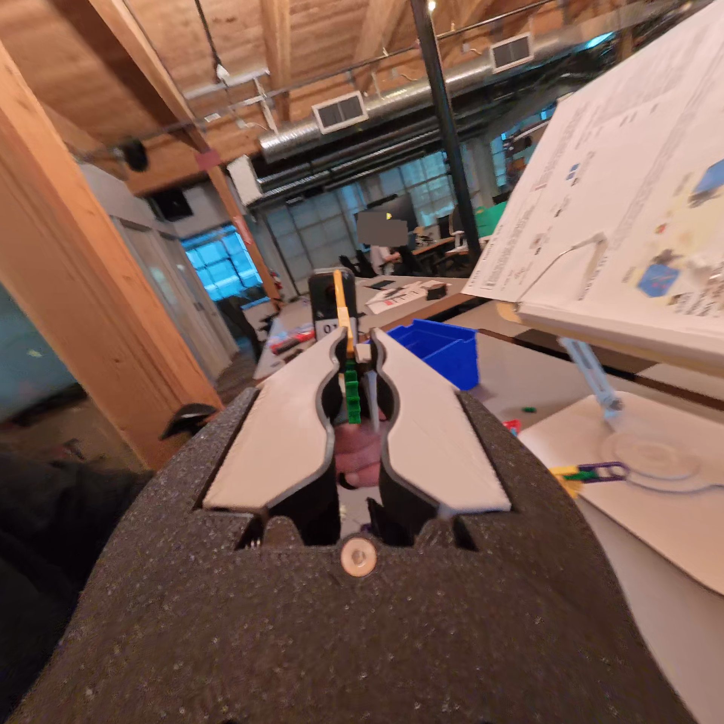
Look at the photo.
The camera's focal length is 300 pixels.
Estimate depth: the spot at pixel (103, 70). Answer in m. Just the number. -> 2.892
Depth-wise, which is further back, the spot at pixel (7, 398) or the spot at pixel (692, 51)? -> spot at pixel (7, 398)
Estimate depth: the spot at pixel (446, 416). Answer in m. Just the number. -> 0.086
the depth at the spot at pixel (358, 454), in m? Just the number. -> 0.237
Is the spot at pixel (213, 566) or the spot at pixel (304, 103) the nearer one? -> spot at pixel (213, 566)
